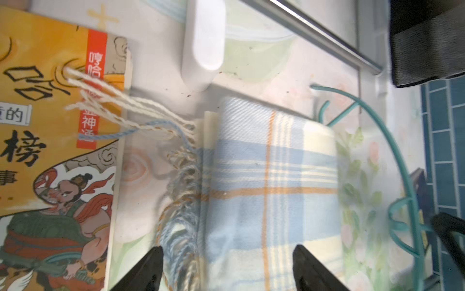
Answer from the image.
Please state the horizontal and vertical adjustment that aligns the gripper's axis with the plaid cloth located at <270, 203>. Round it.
Go 0.04 m right and 0.03 m down.
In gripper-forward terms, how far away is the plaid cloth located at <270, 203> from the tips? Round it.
About 0.06 m along the axis.
